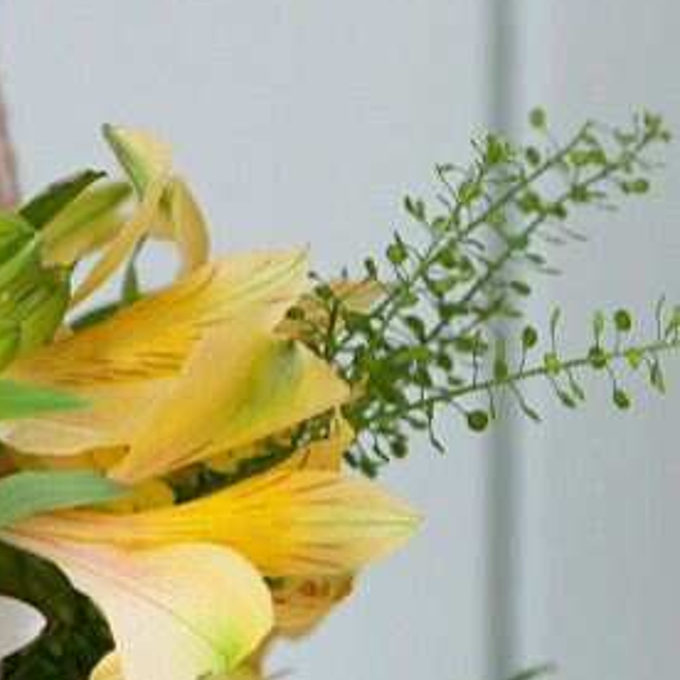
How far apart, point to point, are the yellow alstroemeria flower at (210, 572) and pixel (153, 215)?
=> 2.3 inches
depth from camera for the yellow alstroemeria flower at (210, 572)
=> 21.1 inches
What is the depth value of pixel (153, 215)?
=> 22.5 inches
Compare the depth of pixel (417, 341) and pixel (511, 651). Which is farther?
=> pixel (511, 651)
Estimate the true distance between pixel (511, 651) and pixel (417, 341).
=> 8.0 inches
